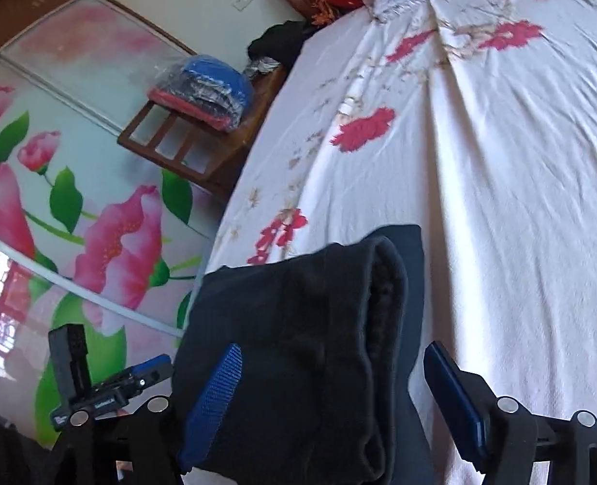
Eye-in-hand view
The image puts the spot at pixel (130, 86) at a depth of 53 inches.
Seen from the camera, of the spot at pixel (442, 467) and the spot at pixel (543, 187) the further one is the spot at pixel (543, 187).
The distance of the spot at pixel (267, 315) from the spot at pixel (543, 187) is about 10 inches.
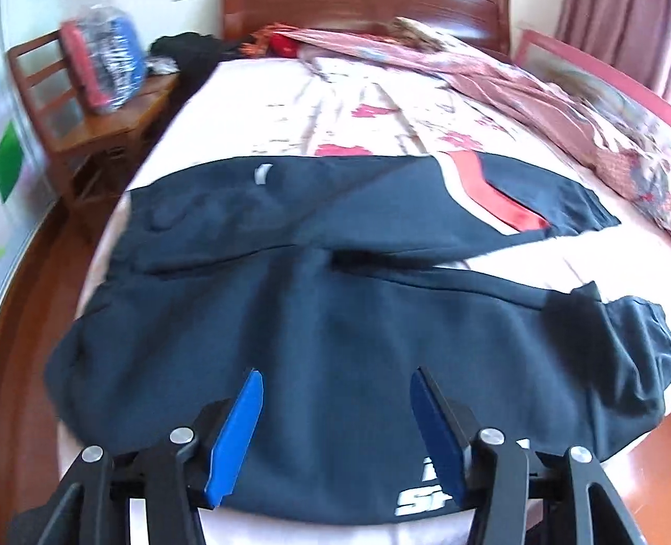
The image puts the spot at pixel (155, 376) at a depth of 7 inches.
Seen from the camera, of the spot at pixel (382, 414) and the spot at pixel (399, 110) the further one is the spot at pixel (399, 110).
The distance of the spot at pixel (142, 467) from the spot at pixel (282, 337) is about 6 inches.
